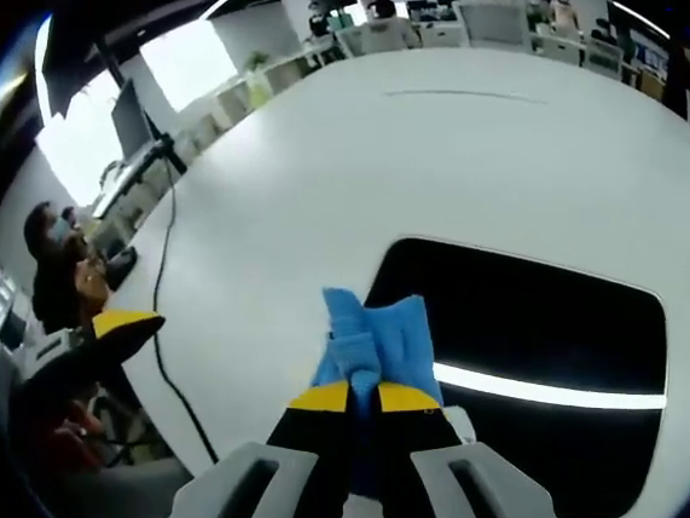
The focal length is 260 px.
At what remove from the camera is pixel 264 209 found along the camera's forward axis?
270mm

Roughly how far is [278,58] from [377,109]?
4.212 meters

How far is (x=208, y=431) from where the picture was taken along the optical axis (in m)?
0.137

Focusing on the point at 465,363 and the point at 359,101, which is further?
the point at 359,101

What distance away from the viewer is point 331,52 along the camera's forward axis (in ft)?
9.436

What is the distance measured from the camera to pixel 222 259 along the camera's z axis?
0.244 m

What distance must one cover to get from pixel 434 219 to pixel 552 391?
14.7cm

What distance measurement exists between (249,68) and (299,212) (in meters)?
4.287

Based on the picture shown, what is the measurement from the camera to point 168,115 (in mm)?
3132

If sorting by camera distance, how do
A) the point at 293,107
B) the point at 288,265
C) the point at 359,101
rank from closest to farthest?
the point at 288,265 → the point at 359,101 → the point at 293,107

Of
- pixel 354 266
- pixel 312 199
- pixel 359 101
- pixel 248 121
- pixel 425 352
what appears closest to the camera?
pixel 425 352

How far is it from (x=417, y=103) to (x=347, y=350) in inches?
14.84

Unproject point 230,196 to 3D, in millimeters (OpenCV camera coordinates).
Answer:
(-162, -89, 326)

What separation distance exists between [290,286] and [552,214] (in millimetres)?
220

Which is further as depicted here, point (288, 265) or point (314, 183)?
point (314, 183)

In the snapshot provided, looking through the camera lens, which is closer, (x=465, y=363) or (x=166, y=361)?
(x=465, y=363)

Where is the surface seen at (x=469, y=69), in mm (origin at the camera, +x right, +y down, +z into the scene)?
(279, -436, 409)

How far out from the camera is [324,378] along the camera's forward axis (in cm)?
11.3

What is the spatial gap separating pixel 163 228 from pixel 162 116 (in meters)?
4.625

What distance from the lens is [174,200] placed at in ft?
1.394

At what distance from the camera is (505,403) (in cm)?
9.6

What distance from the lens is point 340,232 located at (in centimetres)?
21.0

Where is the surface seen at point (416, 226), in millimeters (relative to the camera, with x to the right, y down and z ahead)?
(54, -25, 188)
